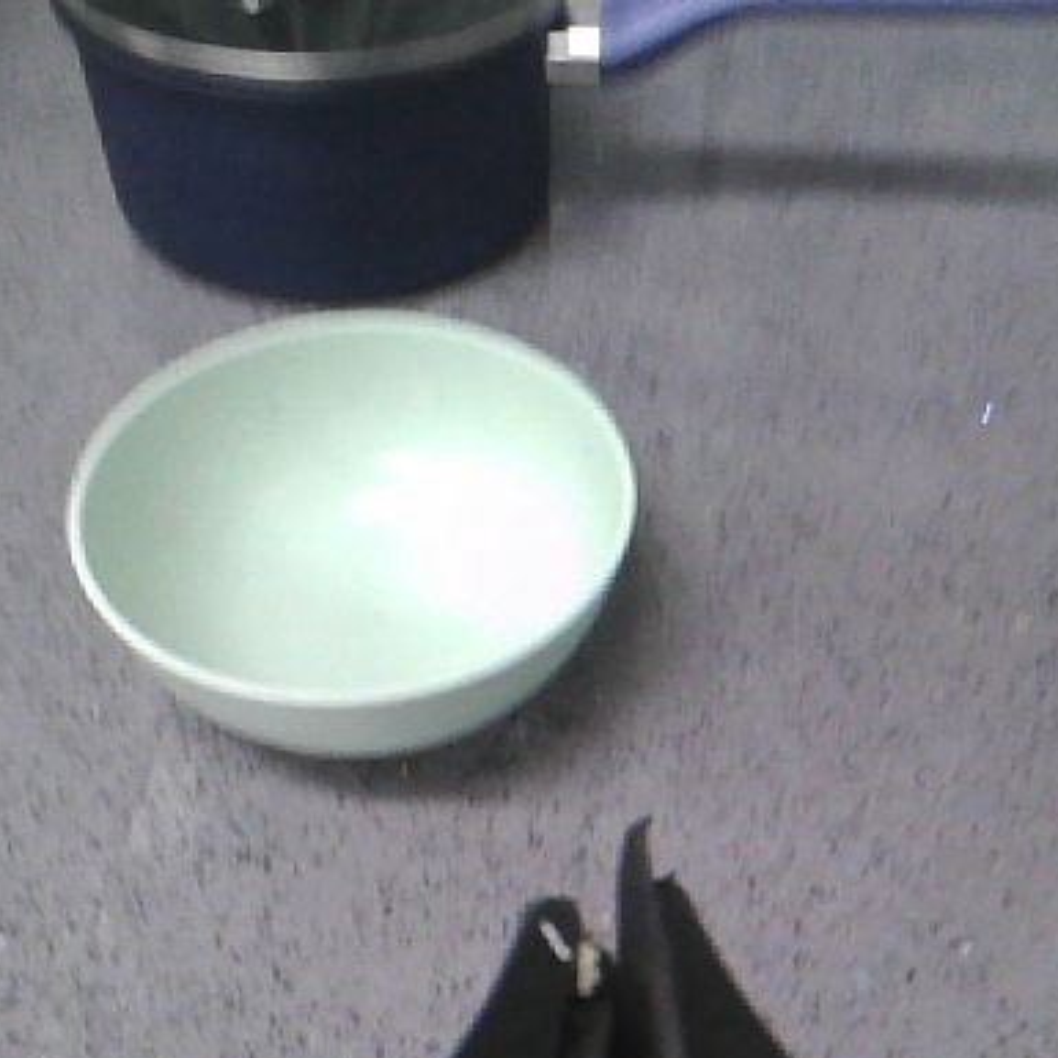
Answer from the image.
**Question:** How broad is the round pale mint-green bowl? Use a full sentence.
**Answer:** To fit around the round pale mint-green bowl, the fingers should spread 130 mm.

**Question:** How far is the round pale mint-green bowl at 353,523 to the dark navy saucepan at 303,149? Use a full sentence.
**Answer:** Measured point to point, the round pale mint-green bowl at 353,523 and the dark navy saucepan at 303,149 are 116 mm apart.

